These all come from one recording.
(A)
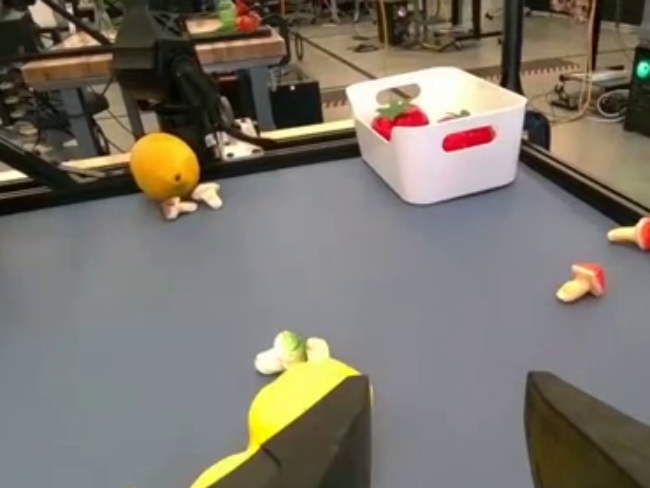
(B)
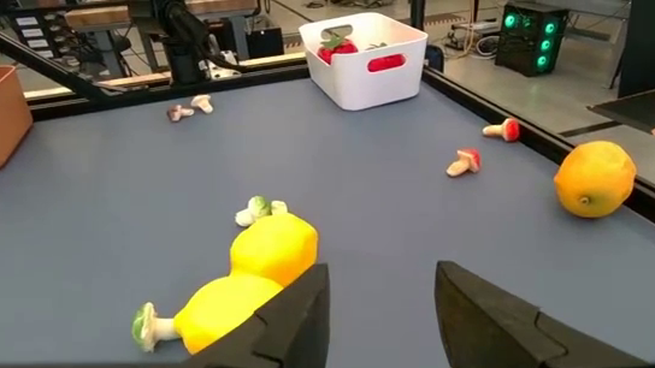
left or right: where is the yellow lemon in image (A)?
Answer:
left
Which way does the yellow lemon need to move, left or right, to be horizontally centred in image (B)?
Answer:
left
